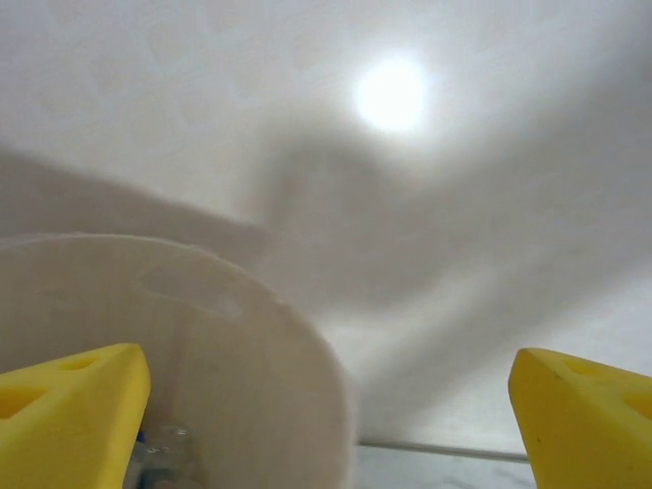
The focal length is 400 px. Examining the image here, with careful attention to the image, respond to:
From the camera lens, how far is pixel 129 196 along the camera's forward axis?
344 millimetres

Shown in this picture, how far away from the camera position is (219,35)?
284 millimetres

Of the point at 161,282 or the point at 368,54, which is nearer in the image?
the point at 368,54

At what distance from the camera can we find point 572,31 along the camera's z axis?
0.316 m

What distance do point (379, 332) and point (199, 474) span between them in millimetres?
253

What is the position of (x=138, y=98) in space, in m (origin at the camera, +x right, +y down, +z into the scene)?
(-0.142, -0.110, 0.302)

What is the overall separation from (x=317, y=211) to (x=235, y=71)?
0.140m

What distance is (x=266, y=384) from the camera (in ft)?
1.111

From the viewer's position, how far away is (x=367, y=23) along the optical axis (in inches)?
11.51

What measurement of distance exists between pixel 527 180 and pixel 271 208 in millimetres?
253

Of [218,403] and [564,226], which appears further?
[564,226]

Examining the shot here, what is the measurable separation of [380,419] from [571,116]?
473 millimetres

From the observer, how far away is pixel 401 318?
1.572 feet

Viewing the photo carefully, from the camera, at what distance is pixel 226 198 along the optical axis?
358mm

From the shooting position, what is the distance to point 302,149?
34.1 cm

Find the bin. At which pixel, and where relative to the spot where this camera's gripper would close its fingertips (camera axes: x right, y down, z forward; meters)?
(255, 335), offset (-0.061, 0.051, 0.250)

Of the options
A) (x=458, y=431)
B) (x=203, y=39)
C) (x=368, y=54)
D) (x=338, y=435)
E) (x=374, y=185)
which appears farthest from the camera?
(x=458, y=431)

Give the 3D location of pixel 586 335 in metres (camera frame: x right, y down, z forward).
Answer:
(0.373, 0.133, 0.563)
